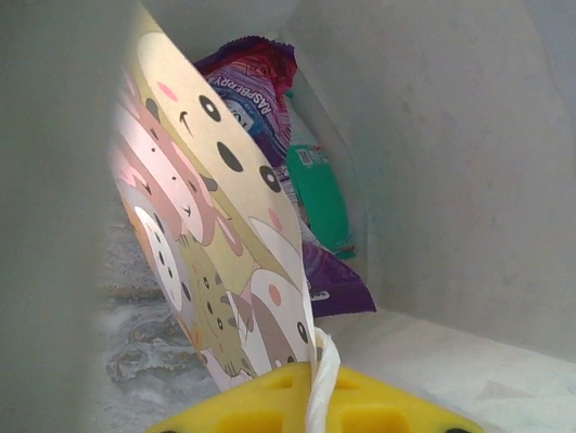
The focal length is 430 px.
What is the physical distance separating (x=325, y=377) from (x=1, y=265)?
0.940 ft

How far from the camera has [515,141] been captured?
174mm

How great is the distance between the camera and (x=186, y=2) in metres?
0.232

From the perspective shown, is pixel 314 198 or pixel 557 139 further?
pixel 314 198

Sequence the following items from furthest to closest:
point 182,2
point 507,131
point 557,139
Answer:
point 182,2 → point 507,131 → point 557,139

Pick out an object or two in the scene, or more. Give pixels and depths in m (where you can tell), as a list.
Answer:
- glossy teal snack packet (319, 194): 0.306 m
- glossy purple snack packet (257, 78): 0.197 m
- white cord handle (321, 383)

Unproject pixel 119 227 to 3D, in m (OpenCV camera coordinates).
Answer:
(-0.122, 0.008, 0.312)

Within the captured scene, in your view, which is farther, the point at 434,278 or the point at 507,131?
the point at 434,278

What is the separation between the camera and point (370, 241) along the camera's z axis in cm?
31.6

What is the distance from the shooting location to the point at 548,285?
17.4cm

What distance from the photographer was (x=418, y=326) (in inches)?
10.18

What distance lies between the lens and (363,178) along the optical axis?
11.97 inches

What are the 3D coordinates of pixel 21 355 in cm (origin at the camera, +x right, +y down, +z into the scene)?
(-18.1, 9.4, 29.0)

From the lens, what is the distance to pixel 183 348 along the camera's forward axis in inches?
12.58

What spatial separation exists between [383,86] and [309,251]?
0.359 feet

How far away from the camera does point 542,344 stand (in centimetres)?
18.3

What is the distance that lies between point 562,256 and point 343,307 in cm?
10.5

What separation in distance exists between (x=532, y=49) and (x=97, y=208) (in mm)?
281
